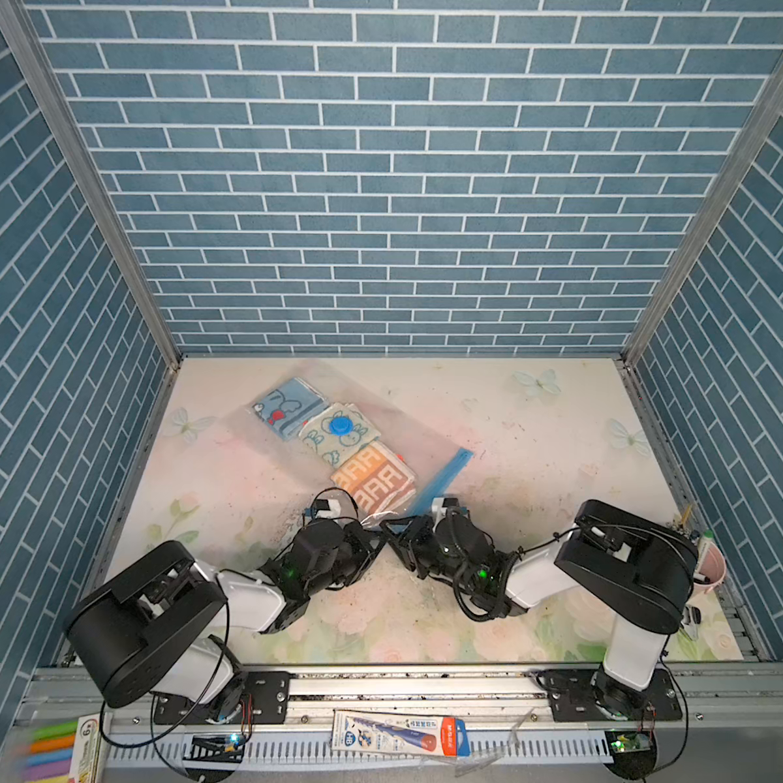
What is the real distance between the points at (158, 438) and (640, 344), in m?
1.208
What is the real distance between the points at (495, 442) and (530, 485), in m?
0.123
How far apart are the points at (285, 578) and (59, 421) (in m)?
0.494
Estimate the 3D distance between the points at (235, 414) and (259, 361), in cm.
18.4
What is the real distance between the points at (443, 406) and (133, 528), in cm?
70.7
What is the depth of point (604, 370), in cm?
122.3
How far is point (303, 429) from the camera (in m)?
1.062
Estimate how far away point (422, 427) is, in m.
1.101
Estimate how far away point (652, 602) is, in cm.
46.6
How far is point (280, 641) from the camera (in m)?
0.810
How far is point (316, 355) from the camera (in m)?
1.244
